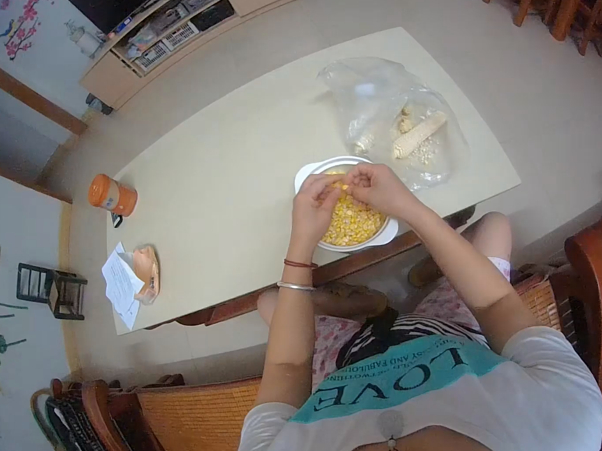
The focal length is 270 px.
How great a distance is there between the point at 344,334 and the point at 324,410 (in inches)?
13.06

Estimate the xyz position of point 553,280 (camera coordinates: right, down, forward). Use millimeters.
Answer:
(671, 137, 467)

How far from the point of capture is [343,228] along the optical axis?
47.3 cm

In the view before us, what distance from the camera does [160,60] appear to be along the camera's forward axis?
1.82 meters

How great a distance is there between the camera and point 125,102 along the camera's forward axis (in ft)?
5.94

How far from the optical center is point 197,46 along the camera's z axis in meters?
1.73

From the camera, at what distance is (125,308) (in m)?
0.70

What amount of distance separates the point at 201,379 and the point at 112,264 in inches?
29.19

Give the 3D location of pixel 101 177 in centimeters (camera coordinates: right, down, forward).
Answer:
(-63.4, -16.0, 67.0)

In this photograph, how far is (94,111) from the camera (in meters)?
1.85

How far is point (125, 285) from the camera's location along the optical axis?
0.71 m

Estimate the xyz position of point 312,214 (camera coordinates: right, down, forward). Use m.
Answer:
(0.017, -0.017, 0.407)

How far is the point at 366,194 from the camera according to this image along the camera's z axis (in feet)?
1.28

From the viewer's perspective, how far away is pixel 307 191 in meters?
0.41
